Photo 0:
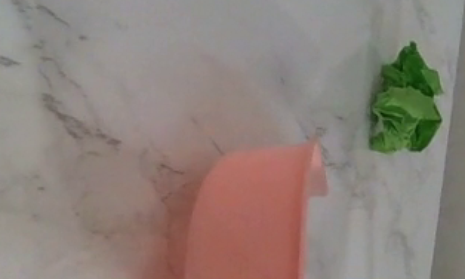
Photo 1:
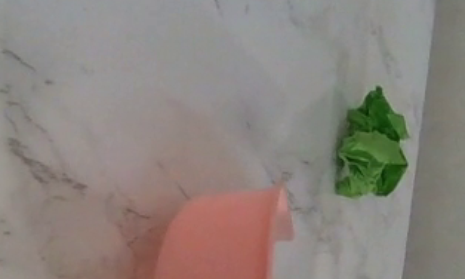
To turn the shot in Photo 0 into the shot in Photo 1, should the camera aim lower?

no

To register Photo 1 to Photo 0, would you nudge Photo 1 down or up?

up

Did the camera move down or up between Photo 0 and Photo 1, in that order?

up

